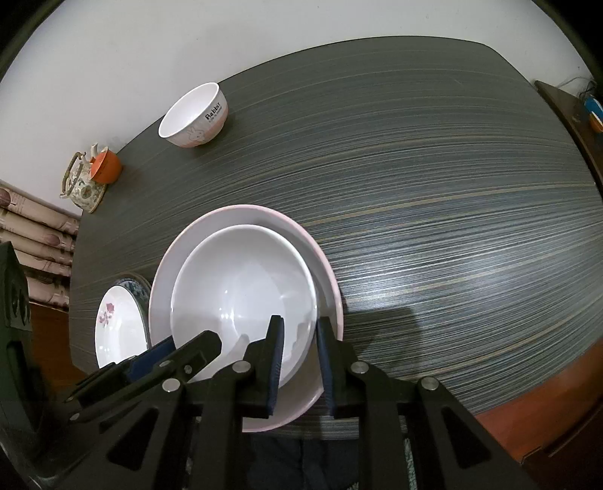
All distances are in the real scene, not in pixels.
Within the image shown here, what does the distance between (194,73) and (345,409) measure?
0.54 meters

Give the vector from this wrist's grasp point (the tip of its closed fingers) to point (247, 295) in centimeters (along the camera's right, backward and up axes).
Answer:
(-3.2, -2.3, 1.0)

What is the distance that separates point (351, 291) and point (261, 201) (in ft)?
0.41

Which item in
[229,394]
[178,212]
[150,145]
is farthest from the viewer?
[150,145]

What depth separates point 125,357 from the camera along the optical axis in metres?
0.23

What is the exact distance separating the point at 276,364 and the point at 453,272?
15.1 centimetres

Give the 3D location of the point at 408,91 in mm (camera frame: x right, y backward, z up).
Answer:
(143, -209, 207)

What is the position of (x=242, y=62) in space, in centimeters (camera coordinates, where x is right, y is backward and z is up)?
(-10.1, -32.3, 37.5)

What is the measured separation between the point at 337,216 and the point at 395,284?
0.07m

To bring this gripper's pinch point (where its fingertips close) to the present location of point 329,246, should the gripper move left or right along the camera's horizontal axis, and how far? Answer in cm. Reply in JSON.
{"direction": "right", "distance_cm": 2.8}

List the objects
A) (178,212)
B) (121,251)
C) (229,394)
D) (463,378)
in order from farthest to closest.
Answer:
(121,251), (178,212), (463,378), (229,394)

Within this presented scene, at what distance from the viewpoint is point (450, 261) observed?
0.505 ft

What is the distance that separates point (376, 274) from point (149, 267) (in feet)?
0.89

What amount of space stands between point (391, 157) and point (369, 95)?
10.7 cm

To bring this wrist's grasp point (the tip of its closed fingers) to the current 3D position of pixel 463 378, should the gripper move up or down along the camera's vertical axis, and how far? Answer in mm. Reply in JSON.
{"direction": "down", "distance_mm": 58}

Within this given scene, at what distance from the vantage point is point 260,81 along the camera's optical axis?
30.6 cm

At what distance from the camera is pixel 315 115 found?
0.24 meters

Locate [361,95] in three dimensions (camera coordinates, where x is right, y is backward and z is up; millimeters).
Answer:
(84, -227, 198)

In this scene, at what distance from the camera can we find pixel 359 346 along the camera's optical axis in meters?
0.16

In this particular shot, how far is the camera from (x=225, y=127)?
0.29 m

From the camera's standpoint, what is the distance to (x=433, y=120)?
189 mm

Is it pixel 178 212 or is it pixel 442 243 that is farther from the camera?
pixel 178 212

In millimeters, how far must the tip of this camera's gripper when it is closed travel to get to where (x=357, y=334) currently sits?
63

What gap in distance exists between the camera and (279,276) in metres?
0.14

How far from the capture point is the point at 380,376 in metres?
0.07

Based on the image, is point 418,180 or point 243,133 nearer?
point 418,180

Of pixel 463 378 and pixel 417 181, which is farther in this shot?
pixel 417 181
